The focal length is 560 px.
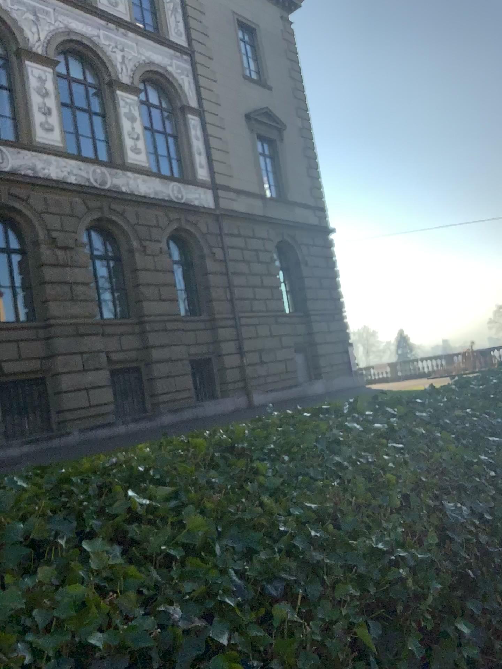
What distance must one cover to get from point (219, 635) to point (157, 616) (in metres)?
0.12

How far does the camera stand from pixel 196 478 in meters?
1.48

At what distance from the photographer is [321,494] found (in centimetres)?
156

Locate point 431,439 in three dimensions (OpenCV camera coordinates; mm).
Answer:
(732, 451, 2262)

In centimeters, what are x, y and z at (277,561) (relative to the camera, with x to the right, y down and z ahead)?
(6, 51, 122)

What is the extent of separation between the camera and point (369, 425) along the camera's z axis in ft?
7.31

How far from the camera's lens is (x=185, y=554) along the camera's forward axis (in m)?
1.23

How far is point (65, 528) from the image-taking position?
1160 millimetres

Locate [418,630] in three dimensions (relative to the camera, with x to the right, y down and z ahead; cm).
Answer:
(43, 76, 142)

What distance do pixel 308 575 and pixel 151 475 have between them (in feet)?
1.64

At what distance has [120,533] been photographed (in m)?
1.20

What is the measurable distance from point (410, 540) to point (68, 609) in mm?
997

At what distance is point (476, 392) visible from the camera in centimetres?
313

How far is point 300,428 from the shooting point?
6.81 feet

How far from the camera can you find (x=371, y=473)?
71.2 inches

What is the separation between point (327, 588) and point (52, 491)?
2.15 feet
